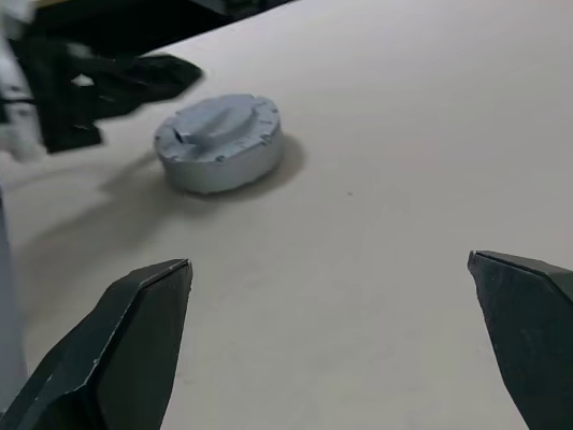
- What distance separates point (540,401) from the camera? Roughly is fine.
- 8 cm
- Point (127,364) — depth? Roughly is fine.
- 7 cm
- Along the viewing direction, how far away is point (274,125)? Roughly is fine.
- 32 cm
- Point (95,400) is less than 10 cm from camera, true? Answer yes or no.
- yes
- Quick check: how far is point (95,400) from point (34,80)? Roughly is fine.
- 26 cm
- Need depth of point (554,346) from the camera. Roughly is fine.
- 7 cm
